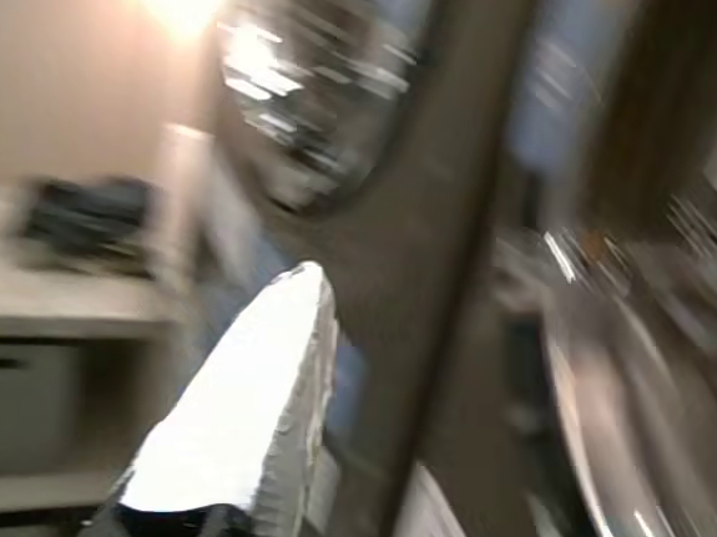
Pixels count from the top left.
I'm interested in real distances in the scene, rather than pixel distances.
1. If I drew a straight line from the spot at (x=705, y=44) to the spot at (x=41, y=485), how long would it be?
1.55 m
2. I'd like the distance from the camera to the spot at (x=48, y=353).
1.51 m
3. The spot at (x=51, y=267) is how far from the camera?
1.49 m
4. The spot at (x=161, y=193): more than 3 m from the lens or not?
nope
